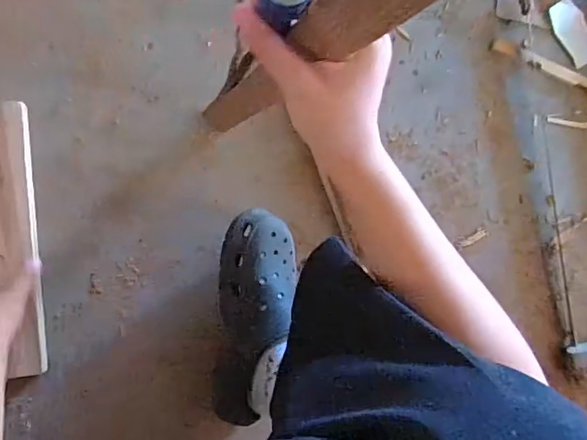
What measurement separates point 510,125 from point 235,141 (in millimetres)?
400

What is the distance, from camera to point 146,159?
626 millimetres

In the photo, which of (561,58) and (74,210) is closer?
(74,210)

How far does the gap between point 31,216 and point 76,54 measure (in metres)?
0.209

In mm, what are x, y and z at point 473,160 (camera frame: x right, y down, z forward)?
(252, -83, 709)

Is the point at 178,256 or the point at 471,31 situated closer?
the point at 178,256

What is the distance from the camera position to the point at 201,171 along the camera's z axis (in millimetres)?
638

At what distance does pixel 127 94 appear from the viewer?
619 mm

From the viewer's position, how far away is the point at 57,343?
599 millimetres

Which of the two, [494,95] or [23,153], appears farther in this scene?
[494,95]

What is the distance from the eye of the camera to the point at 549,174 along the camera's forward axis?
2.385 ft

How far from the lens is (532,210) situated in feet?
2.370

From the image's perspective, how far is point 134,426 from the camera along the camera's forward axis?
619mm

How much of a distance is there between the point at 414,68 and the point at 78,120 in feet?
1.491

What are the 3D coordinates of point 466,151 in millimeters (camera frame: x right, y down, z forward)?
(242, -96, 709)

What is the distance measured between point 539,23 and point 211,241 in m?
0.572

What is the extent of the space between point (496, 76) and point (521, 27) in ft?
0.245

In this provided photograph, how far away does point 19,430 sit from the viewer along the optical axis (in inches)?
22.80

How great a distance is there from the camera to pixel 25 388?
584mm

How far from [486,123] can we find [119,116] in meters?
0.507

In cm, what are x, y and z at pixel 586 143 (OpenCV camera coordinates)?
(42.4, -11.0, 73.8)
